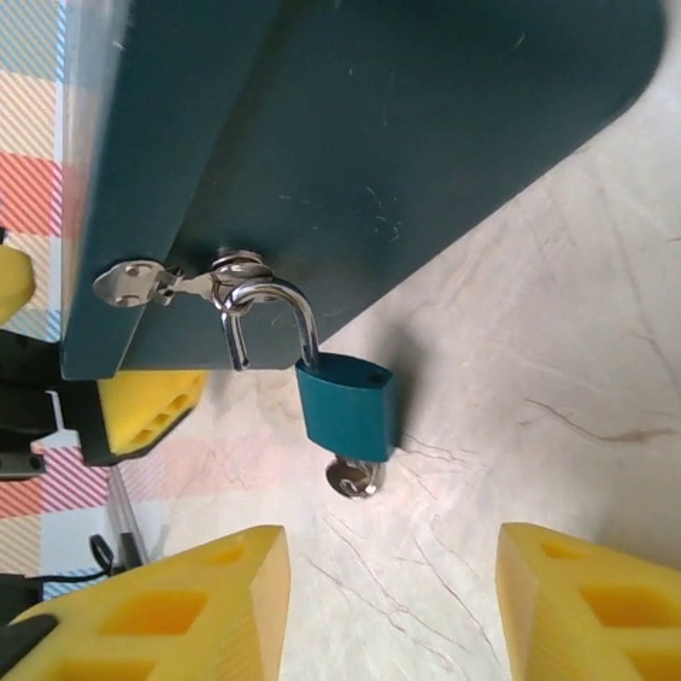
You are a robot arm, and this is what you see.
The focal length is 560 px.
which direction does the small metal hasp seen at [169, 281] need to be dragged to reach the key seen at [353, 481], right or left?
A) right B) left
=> A
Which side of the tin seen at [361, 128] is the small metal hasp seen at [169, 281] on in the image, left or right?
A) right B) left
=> B
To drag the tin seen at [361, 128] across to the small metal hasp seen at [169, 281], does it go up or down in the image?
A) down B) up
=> A
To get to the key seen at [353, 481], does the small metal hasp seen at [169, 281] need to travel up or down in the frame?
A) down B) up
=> A
